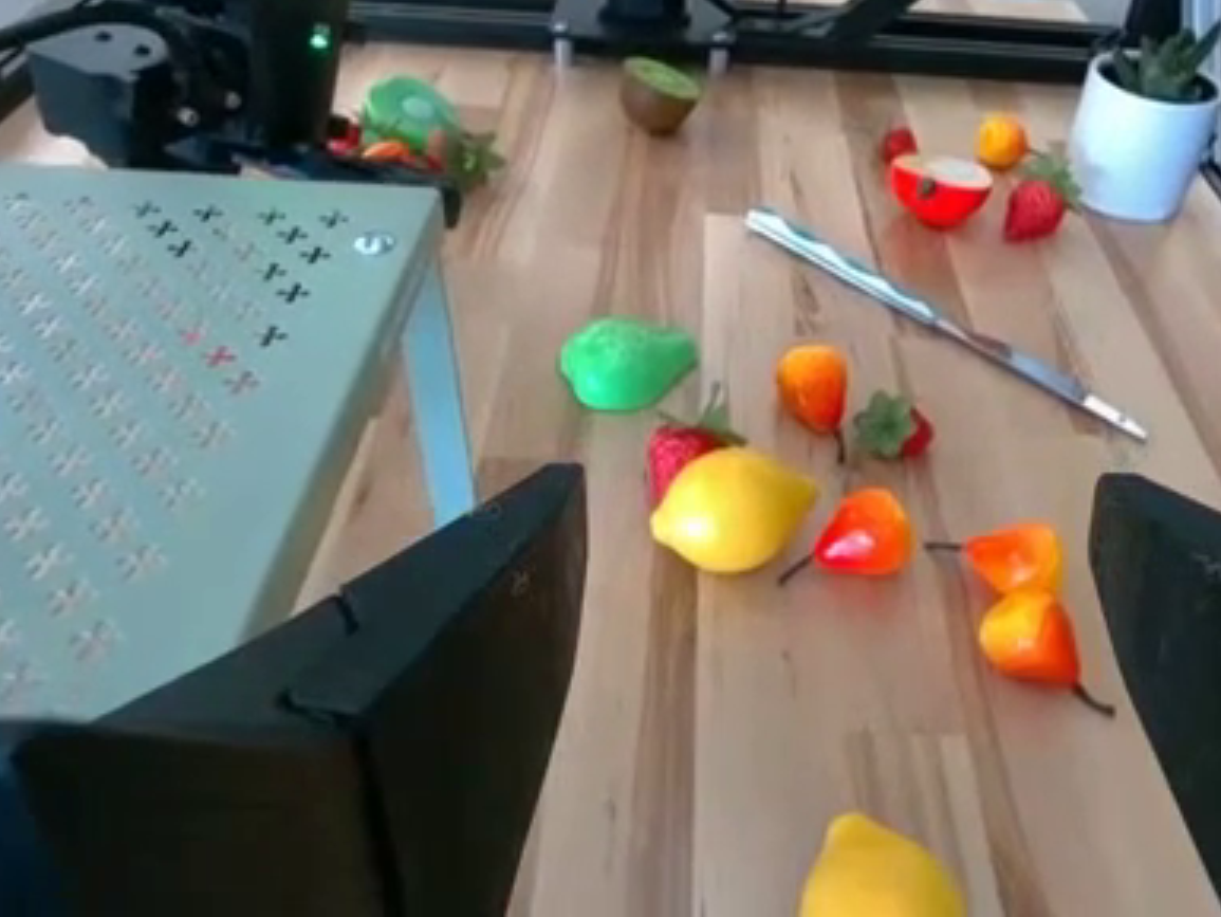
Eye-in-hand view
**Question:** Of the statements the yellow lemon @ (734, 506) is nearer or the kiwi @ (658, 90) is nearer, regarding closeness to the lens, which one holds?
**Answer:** The yellow lemon is nearer.

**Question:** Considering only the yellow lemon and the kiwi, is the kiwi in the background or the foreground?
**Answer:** The background.

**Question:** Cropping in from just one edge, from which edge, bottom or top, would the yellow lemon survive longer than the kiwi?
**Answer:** Top.

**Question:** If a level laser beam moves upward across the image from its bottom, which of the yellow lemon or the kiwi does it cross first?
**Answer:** The yellow lemon.

